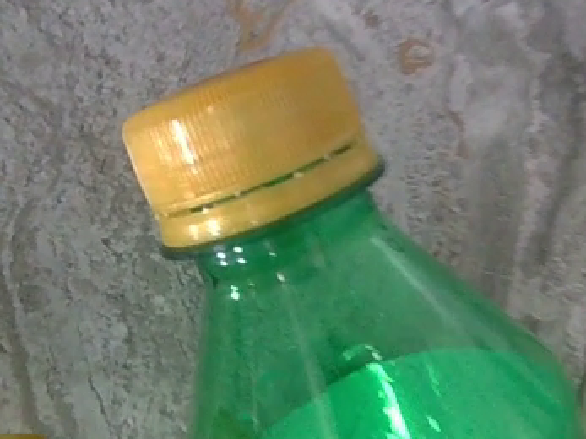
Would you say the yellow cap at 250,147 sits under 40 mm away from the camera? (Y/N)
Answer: N
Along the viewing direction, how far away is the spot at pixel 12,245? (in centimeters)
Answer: 11.0 cm
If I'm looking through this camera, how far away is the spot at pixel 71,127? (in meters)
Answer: 0.112 m
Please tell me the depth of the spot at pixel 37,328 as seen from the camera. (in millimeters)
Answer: 112 mm
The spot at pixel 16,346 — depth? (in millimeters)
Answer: 111 mm
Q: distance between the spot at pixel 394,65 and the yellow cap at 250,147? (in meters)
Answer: 0.064 m
